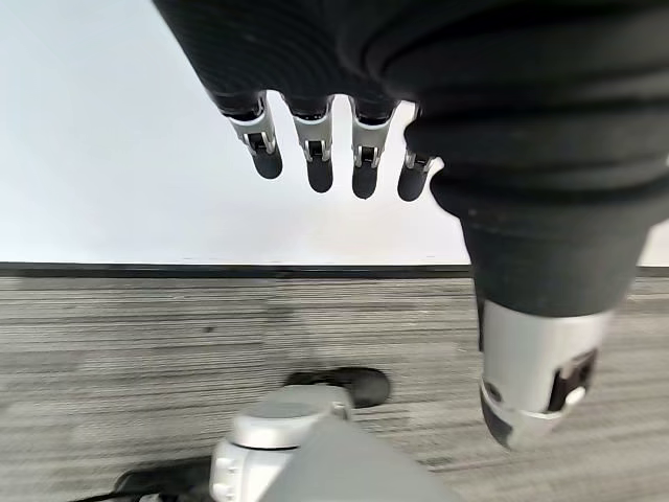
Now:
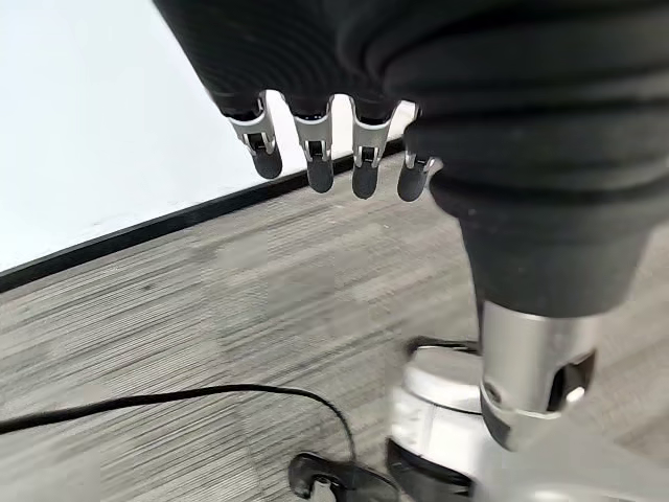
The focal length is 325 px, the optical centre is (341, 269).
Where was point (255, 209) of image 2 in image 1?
[342, 283]
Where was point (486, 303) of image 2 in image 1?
on the gripper
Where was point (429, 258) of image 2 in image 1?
hidden
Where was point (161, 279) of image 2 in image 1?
[225, 325]
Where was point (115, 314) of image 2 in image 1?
[165, 346]
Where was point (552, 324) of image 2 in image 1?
on the gripper
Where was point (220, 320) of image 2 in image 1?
[268, 392]
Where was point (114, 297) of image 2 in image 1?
[169, 327]
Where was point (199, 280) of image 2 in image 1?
[260, 340]
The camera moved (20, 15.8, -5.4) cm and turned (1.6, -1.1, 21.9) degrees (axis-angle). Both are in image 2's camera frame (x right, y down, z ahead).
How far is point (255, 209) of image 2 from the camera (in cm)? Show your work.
In image 1: (342, 283)
Lens distortion: small
With the camera's turn undone = (342, 283) rotated by (-1.6, 1.1, -21.9) degrees = (355, 289)
Shift in x = 355 - 255 = 100 px
Pixels from centre = 355 - 341 = 14 px
Depth = (focal length × move right - pixels from centre × move ahead) / shift = (325 × 20 - 14 × (-5.4)) / 100 = (6500 - (-75.6)) / 100 = 6575.6 / 100 = 65.8 cm
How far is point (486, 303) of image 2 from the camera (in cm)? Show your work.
In image 1: it moves with the camera, so can't triangulate
Depth ≈ 7.2 cm
